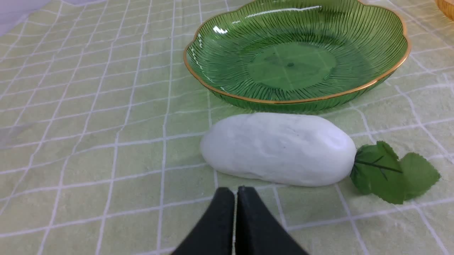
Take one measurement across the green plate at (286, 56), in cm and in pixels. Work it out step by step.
Actual size ≈ 23.1 cm
Edge pixels: (183, 56), (407, 56)
Size in pixels = 407 - 183 = 224 px
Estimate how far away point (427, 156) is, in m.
0.27
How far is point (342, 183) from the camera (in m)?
0.26
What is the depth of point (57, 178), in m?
0.30
